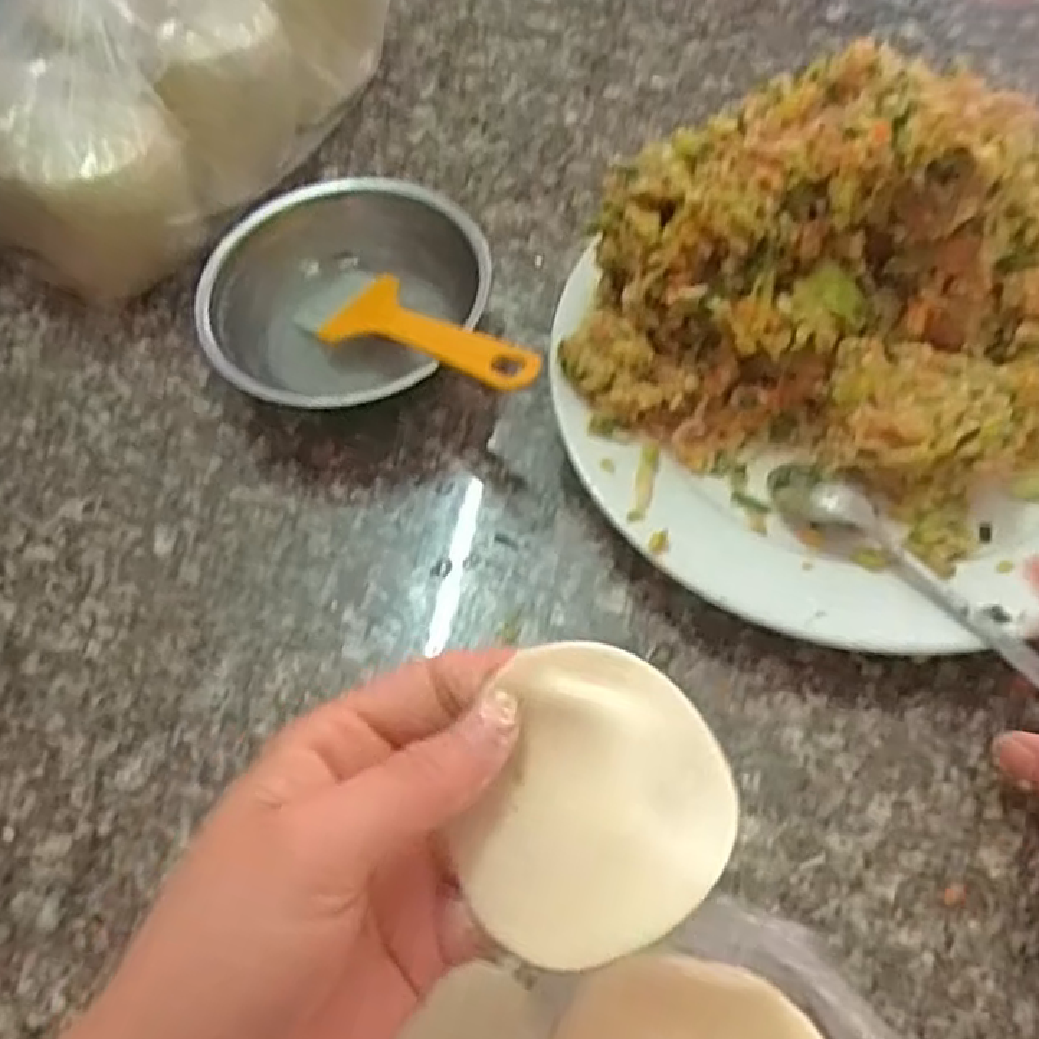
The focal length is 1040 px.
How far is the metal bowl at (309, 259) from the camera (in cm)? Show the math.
Edge pixels: (193, 298), (489, 296)
Real size: about 12.7 cm
Size in pixels = sqrt((489 - 193)^2 + (298 - 296)^2) = 296 px
Depth = focal length * real size / size in pixels = 1040 * 12.7 / 296 = 44.6 cm
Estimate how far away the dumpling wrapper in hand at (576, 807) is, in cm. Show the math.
Edge pixels: (578, 640), (578, 971)
Real size: about 7.5 cm
Size in pixels = 971 - 640 = 331 px
Depth = focal length * real size / size in pixels = 1040 * 7.5 / 331 = 23.6 cm
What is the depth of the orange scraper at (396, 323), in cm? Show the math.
Edge pixels: (309, 298), (541, 362)
Real size: about 9.9 cm
Size in pixels = sqrt((541 - 309)^2 + (362 - 298)^2) = 241 px
Depth = focal length * real size / size in pixels = 1040 * 9.9 / 241 = 42.7 cm
